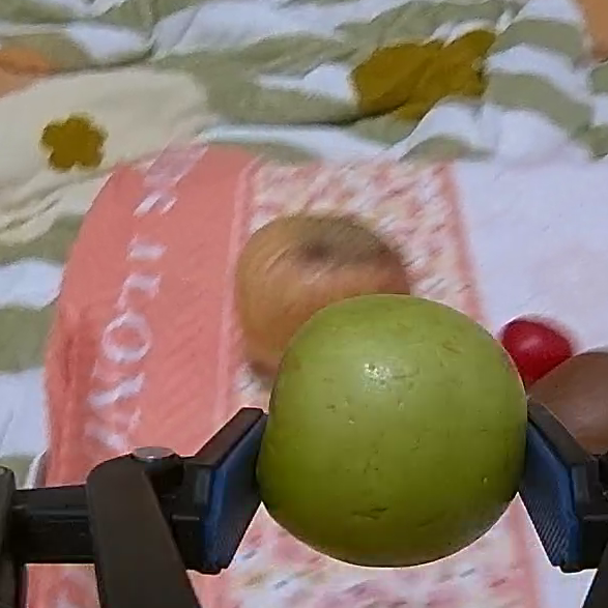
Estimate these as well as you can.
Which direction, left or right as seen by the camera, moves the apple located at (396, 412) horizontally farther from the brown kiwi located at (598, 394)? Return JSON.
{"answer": "left"}
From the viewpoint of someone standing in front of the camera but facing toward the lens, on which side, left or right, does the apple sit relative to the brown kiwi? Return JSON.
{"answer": "right"}
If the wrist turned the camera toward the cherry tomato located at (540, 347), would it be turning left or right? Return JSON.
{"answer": "right"}
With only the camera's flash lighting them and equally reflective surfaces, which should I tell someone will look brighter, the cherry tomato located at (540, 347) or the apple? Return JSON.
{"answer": "the apple"}
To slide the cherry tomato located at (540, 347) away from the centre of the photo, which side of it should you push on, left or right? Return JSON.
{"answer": "left"}
